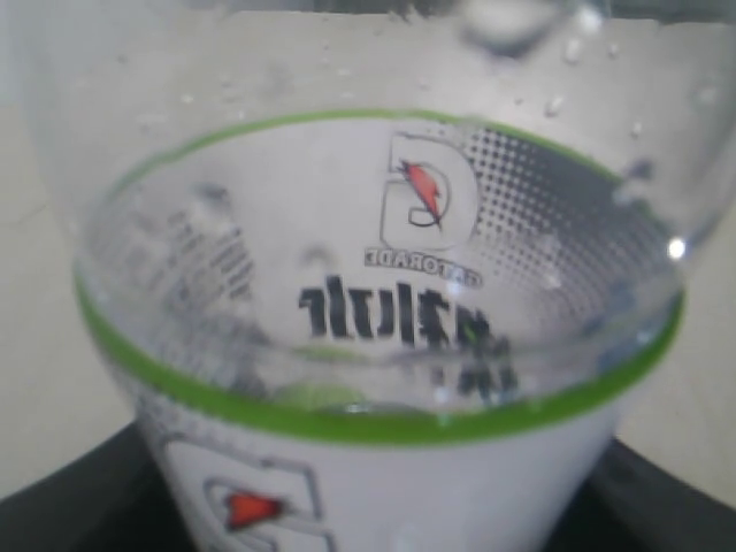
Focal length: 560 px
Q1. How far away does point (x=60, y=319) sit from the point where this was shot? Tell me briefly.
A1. Looks like 260 millimeters.

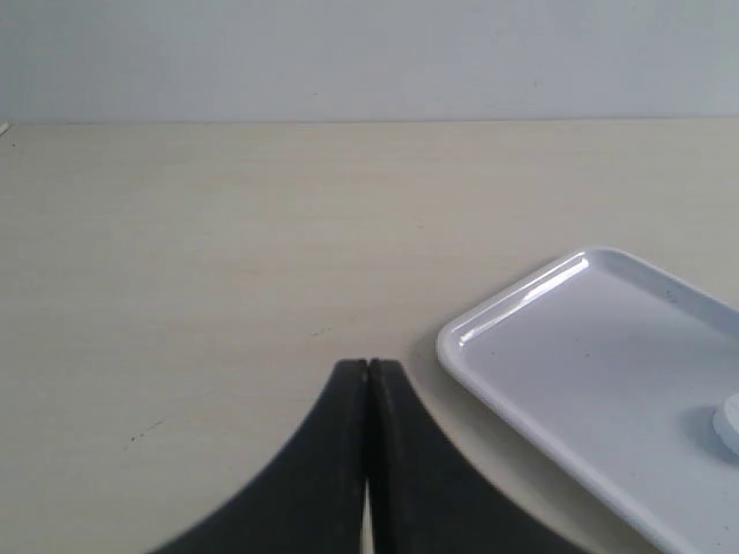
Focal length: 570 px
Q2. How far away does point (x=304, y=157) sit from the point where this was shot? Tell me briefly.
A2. Looks like 590 millimeters.

